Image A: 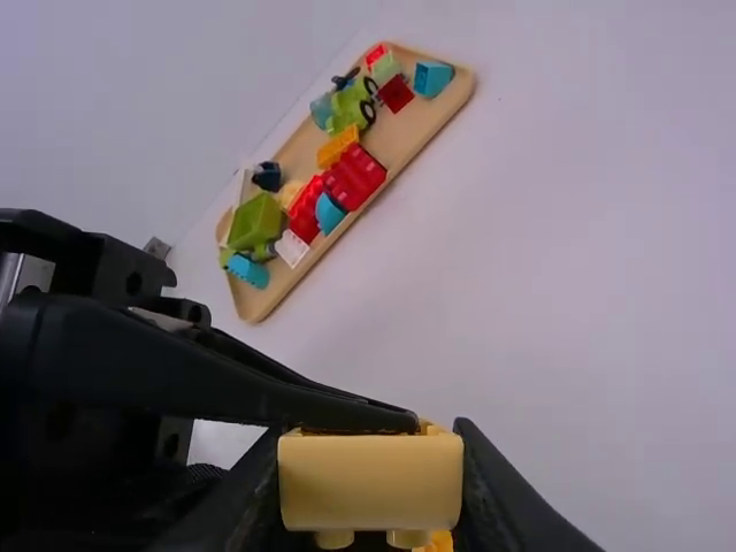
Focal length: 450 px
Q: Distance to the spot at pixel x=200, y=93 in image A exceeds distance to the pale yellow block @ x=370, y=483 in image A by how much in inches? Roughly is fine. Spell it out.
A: twenty-five inches
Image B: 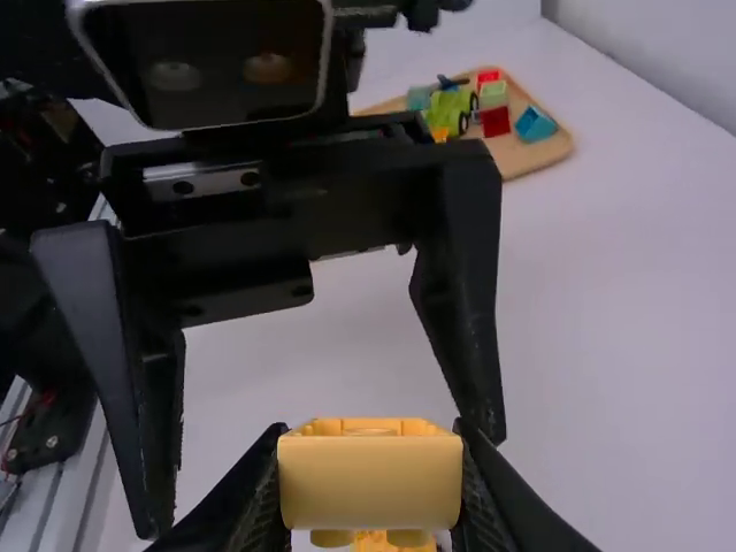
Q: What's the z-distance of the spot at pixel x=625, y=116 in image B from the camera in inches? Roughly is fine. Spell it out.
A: twenty-one inches
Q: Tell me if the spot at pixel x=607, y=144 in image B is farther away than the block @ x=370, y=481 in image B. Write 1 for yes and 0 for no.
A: 1
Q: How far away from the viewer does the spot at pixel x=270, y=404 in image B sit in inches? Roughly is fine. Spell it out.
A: sixteen inches
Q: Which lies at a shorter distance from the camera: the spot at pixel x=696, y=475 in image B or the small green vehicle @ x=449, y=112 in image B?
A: the spot at pixel x=696, y=475 in image B
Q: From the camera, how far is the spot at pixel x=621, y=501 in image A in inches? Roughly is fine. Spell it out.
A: nine inches
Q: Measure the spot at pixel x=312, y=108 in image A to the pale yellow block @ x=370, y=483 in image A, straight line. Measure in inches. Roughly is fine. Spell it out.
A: twenty-five inches
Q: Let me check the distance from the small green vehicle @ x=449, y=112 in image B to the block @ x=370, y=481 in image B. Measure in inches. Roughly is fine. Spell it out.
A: twenty-three inches
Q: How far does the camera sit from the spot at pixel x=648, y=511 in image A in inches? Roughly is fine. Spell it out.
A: nine inches
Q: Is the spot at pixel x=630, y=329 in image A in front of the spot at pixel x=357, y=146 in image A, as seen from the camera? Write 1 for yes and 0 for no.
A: 1
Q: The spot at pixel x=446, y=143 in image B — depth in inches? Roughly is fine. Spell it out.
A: five inches
